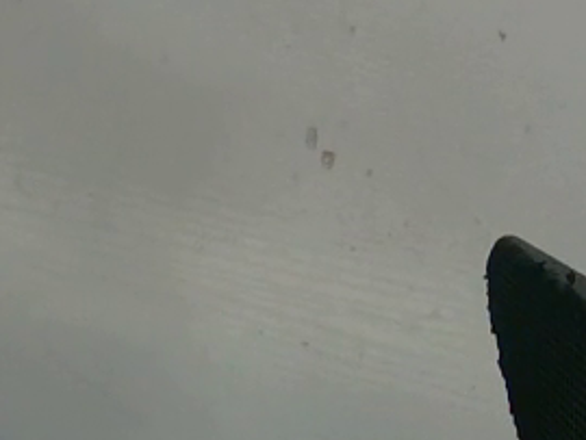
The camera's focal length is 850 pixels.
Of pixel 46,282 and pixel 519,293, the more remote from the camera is pixel 46,282.
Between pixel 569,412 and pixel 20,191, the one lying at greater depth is pixel 20,191.
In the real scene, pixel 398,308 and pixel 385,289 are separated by 0.4 inches, point to point.
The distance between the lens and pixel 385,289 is 13.6 inches.
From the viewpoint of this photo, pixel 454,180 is 14.0 inches away.
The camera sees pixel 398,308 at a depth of 13.6 inches.
